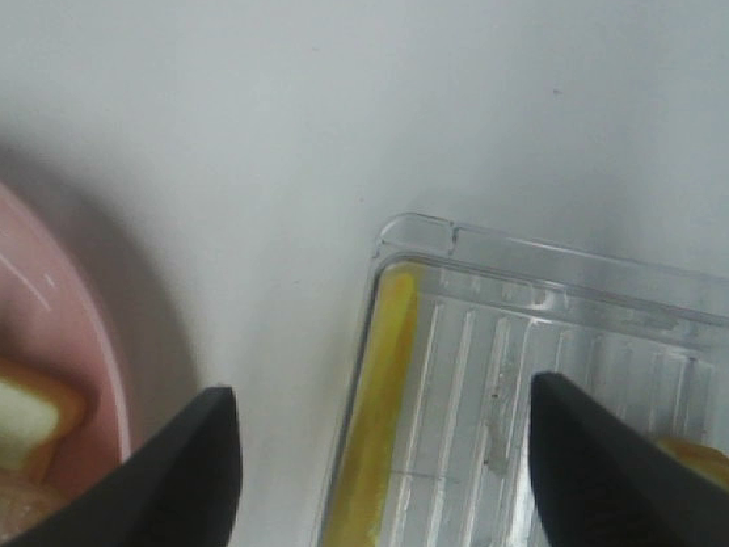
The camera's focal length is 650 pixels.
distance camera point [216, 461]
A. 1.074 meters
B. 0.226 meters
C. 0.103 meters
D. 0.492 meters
C
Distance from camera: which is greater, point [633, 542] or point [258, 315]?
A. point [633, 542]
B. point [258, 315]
B
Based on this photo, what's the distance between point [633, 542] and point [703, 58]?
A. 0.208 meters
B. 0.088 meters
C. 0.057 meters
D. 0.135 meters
A
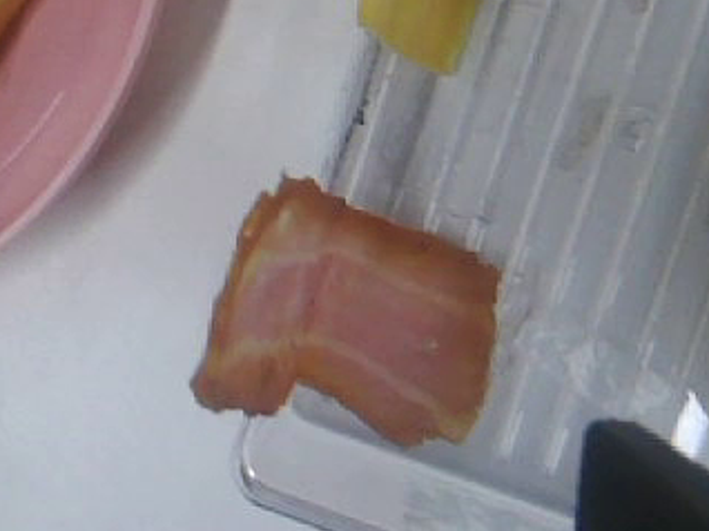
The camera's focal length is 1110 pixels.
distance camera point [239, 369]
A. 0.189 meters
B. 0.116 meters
A
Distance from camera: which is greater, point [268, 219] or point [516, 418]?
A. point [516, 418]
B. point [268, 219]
A
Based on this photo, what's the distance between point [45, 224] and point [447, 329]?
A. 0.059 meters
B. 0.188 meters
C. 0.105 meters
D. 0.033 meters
C
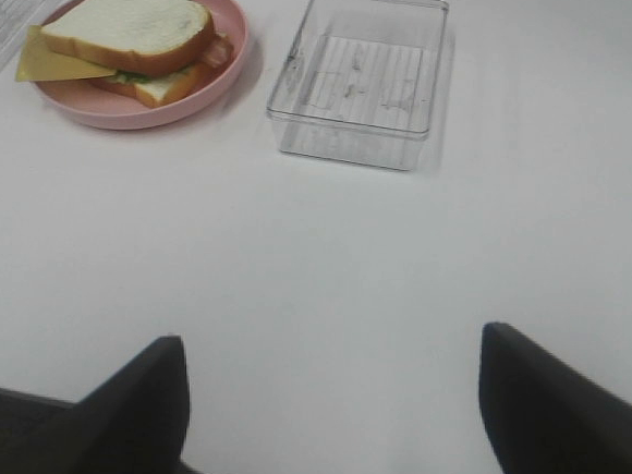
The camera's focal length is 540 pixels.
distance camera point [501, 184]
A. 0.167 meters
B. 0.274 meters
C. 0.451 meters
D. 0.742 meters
C
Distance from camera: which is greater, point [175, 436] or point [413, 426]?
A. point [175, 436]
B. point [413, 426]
B
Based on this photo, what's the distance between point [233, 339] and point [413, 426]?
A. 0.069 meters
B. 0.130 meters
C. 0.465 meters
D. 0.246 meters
B
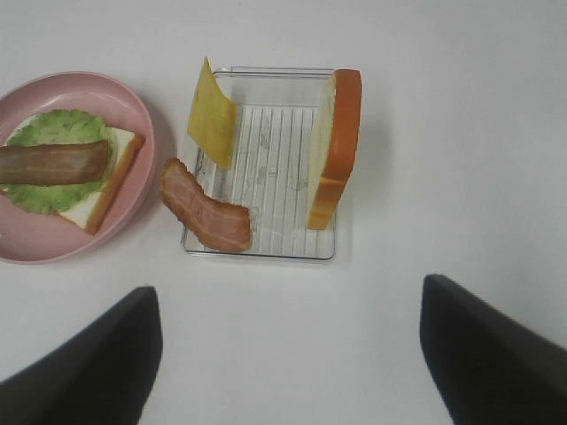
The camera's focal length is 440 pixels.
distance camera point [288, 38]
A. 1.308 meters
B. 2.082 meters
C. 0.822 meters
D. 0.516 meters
D
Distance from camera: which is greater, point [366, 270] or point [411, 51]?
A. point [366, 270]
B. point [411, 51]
B
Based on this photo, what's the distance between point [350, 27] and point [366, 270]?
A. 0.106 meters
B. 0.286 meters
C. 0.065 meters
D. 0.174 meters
B
